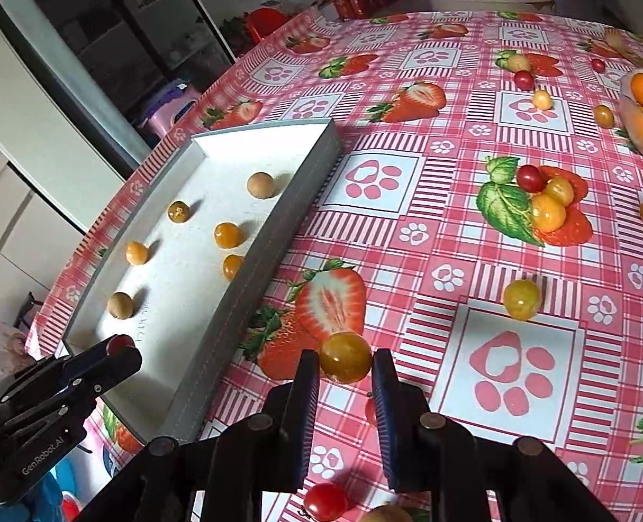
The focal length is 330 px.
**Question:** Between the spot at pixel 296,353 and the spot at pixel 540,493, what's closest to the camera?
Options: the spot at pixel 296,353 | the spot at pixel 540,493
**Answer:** the spot at pixel 540,493

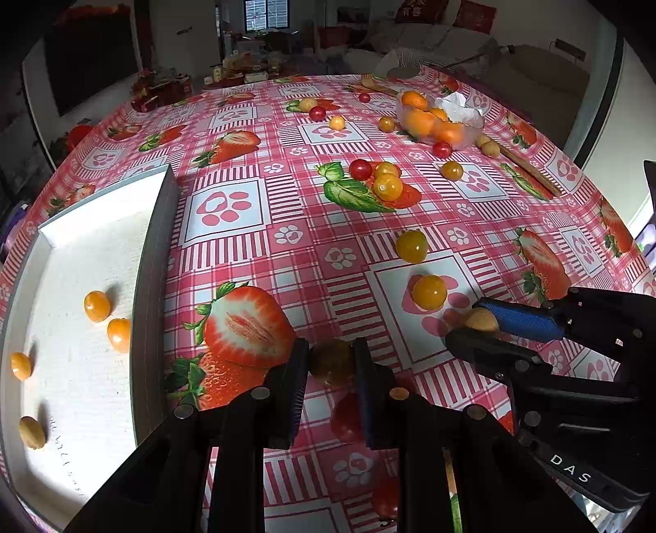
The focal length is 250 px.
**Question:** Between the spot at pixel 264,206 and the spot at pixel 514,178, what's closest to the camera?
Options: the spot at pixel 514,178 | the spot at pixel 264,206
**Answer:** the spot at pixel 264,206

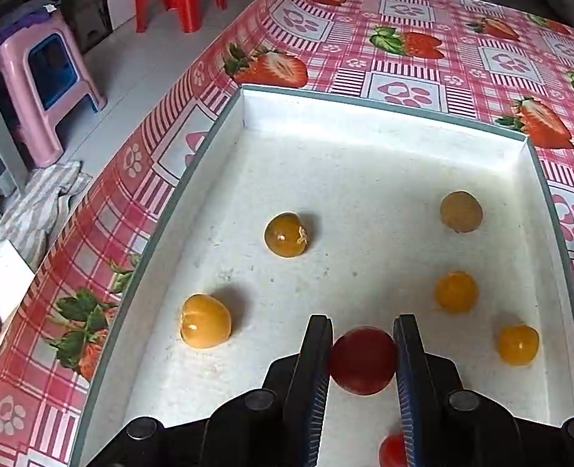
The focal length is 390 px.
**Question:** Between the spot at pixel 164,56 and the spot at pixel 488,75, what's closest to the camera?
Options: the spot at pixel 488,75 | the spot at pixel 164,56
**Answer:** the spot at pixel 488,75

